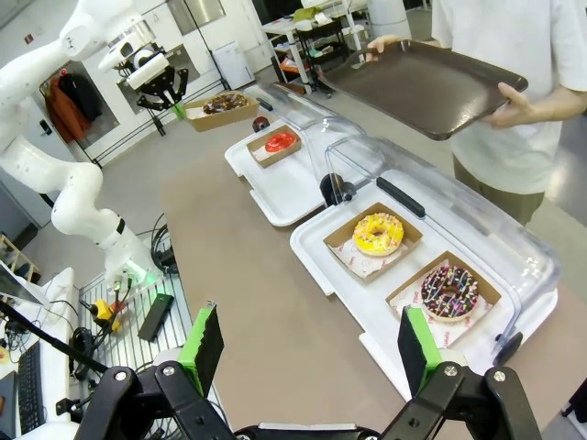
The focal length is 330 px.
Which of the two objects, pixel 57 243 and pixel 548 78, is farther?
pixel 57 243

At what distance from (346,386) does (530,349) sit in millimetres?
297

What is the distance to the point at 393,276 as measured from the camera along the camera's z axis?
1.838ft

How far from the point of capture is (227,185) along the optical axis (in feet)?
3.09

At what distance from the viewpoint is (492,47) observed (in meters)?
0.48

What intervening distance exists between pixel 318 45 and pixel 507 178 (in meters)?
3.06

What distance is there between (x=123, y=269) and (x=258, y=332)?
59.4cm

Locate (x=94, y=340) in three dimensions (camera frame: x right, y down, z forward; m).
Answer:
(-0.613, 0.346, 0.852)

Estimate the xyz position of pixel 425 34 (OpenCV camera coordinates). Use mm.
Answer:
(1687, -2488, 3551)

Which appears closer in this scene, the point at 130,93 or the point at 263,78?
the point at 130,93

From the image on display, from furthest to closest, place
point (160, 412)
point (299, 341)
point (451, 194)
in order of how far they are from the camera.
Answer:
point (299, 341), point (451, 194), point (160, 412)

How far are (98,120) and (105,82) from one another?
20.05 inches

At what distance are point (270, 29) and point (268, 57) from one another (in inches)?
40.90

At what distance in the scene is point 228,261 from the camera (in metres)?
0.73

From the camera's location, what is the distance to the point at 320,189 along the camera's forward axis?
71.0cm

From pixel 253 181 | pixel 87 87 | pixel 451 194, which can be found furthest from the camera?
pixel 87 87

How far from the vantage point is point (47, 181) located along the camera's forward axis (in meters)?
0.70

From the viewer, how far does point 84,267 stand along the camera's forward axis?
2526 mm

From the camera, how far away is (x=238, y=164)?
0.97 metres

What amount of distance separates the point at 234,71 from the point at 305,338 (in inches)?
164.19

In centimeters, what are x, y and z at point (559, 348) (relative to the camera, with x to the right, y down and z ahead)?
(41.0, 18.7, 37.0)

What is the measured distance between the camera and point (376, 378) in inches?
18.17

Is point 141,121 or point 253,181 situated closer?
point 253,181
